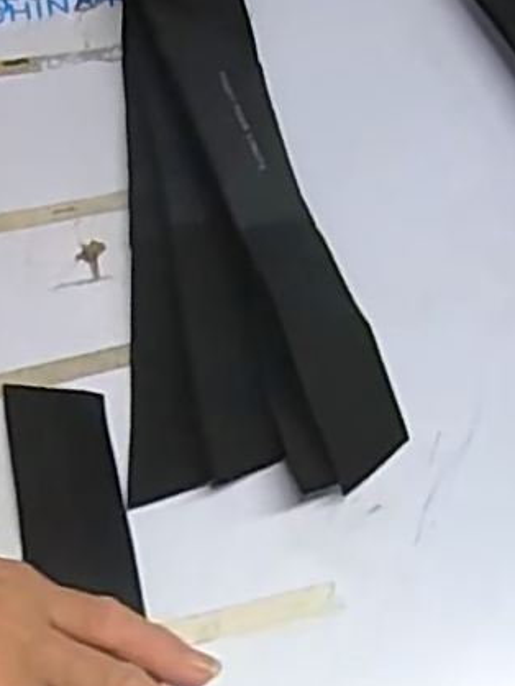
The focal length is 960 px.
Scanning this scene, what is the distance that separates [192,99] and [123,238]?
0.07m

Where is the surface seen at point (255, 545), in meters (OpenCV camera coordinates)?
(-0.001, 0.071, 0.354)

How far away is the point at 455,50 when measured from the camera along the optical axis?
1.518 feet

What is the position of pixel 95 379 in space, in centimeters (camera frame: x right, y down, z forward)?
(-6.2, 1.3, 37.0)

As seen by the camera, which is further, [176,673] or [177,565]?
[177,565]

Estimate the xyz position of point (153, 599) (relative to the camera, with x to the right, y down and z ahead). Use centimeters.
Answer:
(-3.7, 8.9, 34.8)

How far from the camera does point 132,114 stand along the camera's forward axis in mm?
409

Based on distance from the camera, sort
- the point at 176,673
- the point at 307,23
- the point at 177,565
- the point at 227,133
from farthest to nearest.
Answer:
the point at 307,23 → the point at 227,133 → the point at 177,565 → the point at 176,673

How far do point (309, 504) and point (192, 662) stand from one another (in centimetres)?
6.9

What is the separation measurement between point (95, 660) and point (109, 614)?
18 millimetres

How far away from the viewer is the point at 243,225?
37.6cm

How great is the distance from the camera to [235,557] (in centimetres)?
35.3

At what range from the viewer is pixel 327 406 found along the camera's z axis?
0.35 metres

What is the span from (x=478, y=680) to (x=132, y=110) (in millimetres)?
258

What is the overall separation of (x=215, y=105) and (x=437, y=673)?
0.23 meters

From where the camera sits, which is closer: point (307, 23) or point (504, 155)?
point (504, 155)

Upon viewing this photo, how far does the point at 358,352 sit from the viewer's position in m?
0.37

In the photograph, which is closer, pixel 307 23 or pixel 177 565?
pixel 177 565

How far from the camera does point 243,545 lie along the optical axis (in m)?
0.35

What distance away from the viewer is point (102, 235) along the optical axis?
39.9 cm

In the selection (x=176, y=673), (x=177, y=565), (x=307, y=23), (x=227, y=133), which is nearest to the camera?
(x=176, y=673)

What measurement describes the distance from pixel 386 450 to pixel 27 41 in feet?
0.83

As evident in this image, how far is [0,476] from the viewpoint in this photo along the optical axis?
36.7cm
